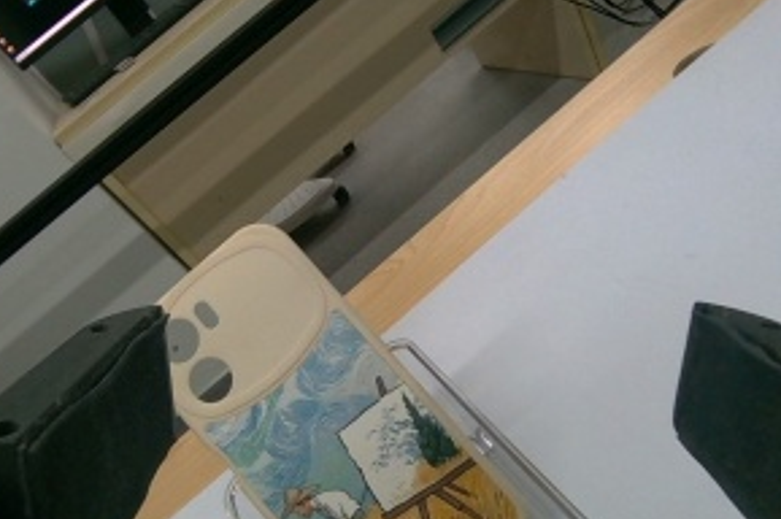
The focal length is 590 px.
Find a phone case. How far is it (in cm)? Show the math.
Position in the image: (390, 506)
Edge pixels: (257, 505), (406, 376)
Size in the image = sqrt((406 - 257)^2 + (505 - 376)^2) = 197 px
Real size: about 7.8 cm
Distance = focal length * real size / size in the image = 590 * 7.8 / 197 = 23.4 cm
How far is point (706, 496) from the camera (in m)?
0.212
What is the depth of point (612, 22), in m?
1.611
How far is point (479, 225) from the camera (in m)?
0.428
